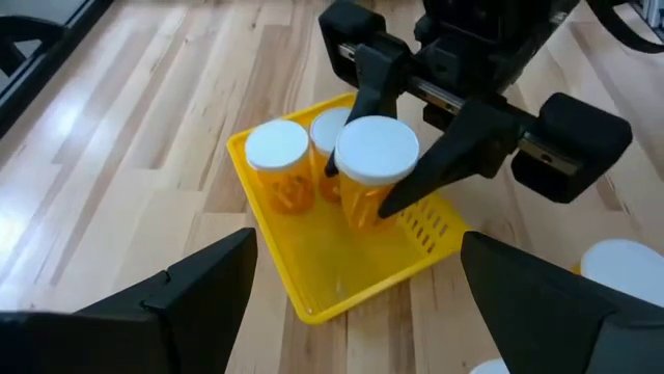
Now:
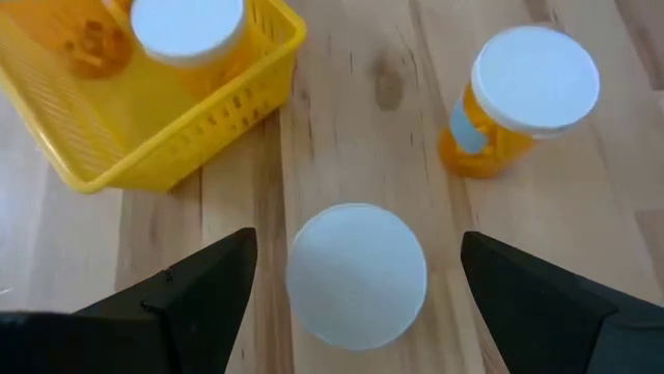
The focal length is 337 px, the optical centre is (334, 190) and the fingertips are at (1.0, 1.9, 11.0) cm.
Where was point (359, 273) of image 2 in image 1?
out of view
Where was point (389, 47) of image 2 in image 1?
[492, 220]
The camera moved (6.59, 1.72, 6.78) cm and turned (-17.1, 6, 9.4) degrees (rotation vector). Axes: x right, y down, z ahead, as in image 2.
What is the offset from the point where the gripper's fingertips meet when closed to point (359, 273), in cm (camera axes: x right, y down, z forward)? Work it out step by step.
Same point in image 1: out of view, so can't triangulate
Depth: about 10.6 cm
Right of the camera = (x - centre x) * depth / focal length = (359 - 334) * 10.6 / 337 = 0.8 cm
Down from the camera = (y - centre y) * depth / focal length = (273 - 190) * 10.6 / 337 = 2.6 cm
Offset = (right, down, depth) - fingertips = (0.8, 2.6, 10.6) - (1.0, 1.9, 11.0) = (-0.2, 0.7, -0.4) cm
Between the fingers? yes
